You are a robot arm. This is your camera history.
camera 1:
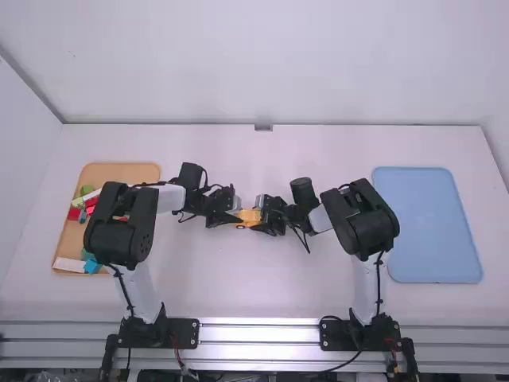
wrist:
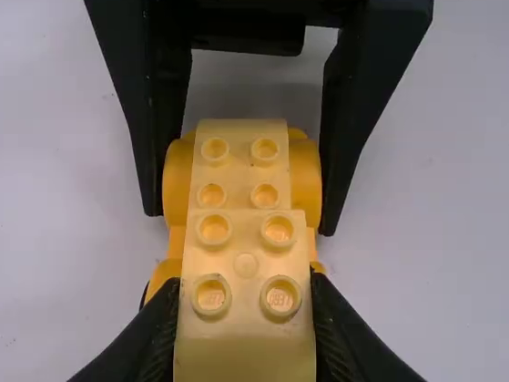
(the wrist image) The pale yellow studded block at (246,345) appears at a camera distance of 0.081 meters.
